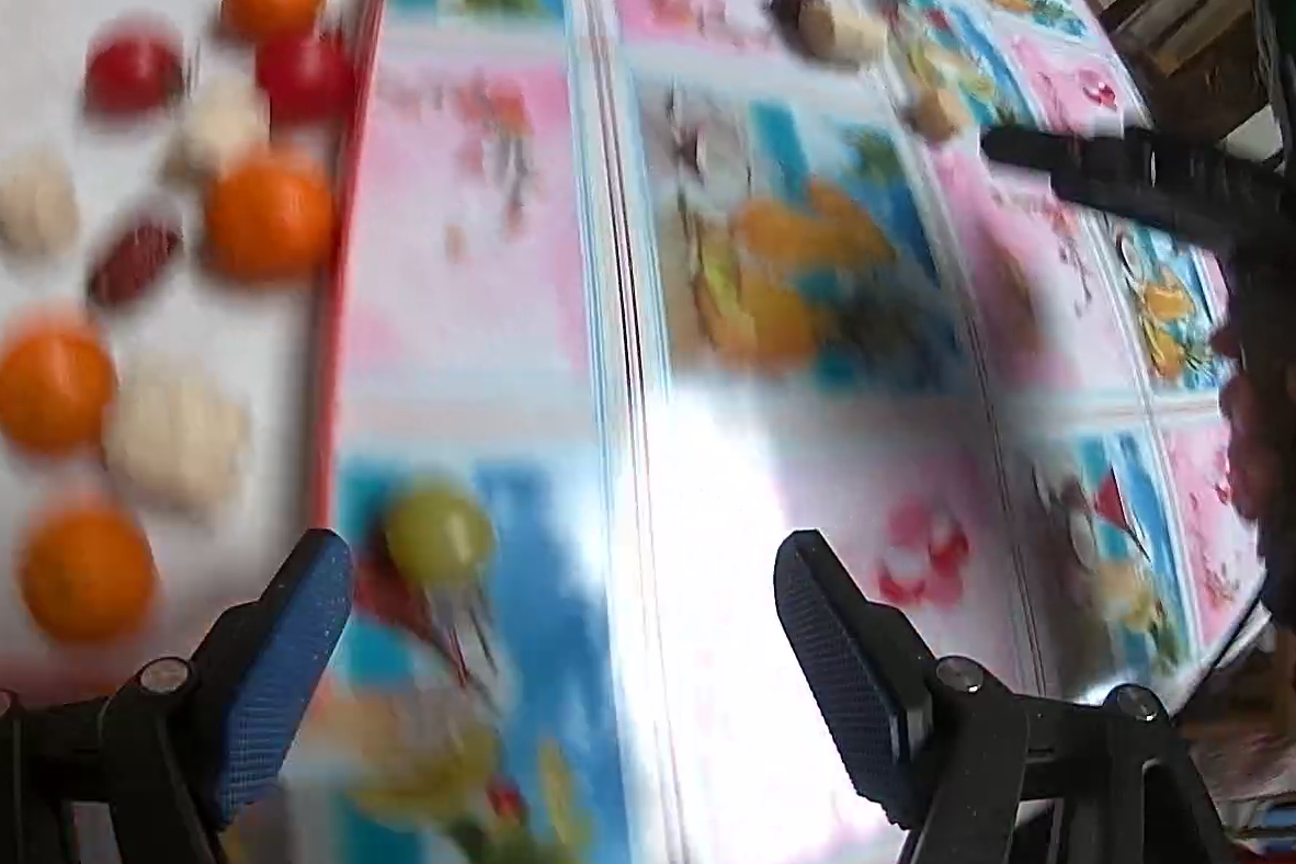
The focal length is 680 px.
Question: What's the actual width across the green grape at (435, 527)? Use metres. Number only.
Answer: 0.025

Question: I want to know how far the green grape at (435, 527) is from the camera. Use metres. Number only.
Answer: 0.146

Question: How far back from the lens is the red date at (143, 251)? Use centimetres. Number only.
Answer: 15.2

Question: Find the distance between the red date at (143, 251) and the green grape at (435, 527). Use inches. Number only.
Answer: 4.2

